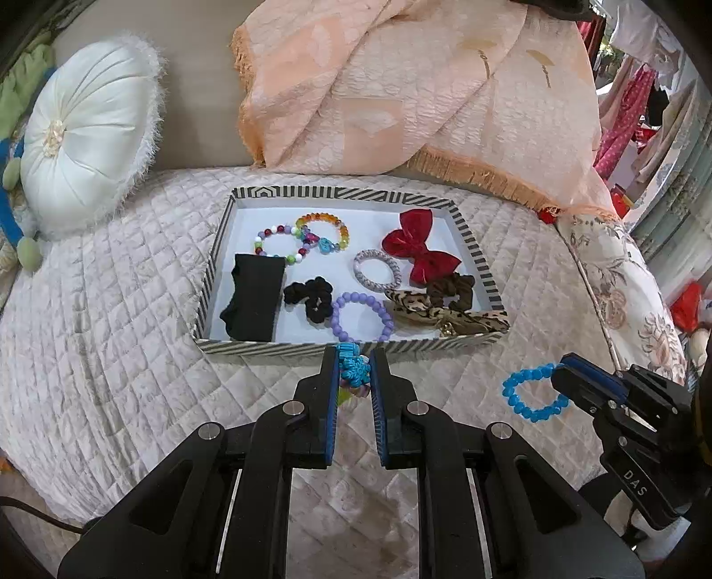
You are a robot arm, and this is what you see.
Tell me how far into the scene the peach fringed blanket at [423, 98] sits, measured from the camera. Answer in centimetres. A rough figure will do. approx. 34cm
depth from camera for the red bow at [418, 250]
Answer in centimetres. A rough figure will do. approx. 33cm
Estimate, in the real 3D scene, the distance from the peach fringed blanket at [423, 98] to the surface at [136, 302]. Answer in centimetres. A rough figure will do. approx. 49cm
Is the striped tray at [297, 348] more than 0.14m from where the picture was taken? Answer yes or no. yes
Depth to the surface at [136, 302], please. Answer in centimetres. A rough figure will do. approx. 26cm
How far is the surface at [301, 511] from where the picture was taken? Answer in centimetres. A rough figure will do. approx. 17cm
